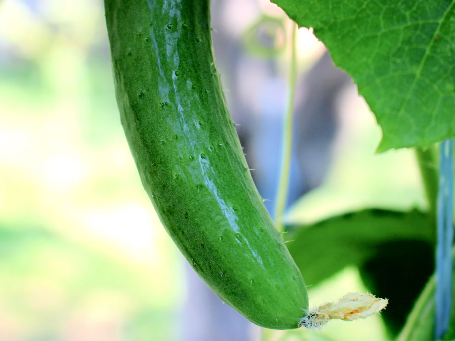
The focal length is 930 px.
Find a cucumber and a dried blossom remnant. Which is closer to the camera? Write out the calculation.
Cucumber: at (188, 93), depth ≈ 31.5 cm
Dried blossom remnant: at (343, 310), depth ≈ 28.5 cm
Depths: 28.5 < 31.5
Closer: dried blossom remnant
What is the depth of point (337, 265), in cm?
45.0
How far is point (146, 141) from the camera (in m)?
0.309
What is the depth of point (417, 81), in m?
0.271
